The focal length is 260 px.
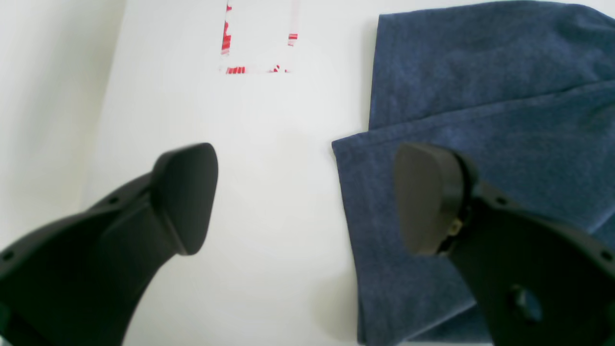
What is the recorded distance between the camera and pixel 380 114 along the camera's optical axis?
227 mm

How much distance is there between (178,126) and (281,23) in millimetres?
150

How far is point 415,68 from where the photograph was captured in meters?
0.228

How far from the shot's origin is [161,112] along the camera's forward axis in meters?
0.274

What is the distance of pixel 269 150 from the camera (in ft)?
0.799

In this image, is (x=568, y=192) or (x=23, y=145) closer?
(x=568, y=192)

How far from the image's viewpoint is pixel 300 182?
0.763 feet

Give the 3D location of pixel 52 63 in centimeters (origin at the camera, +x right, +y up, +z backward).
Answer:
(-42.0, 18.1, -41.3)

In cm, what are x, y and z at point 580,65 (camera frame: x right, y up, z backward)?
(20.6, 8.5, -19.6)

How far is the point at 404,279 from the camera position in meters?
0.195

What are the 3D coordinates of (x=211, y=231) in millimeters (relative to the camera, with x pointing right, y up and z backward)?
(-93, -52, -240)

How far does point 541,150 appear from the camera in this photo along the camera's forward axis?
0.624ft

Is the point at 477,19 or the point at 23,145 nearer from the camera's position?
the point at 477,19

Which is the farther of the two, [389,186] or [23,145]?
[23,145]

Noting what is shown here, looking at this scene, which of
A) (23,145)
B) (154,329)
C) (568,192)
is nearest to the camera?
(568,192)

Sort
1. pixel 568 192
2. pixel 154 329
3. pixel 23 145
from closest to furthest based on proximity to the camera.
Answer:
pixel 568 192
pixel 154 329
pixel 23 145

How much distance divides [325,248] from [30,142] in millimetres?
501

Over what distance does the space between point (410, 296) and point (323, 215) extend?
0.292 ft

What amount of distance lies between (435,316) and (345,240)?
8.1 cm

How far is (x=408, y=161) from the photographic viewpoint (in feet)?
0.291

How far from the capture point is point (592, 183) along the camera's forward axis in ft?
0.575

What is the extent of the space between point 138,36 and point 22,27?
24.9 cm

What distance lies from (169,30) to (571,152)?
1.290 feet
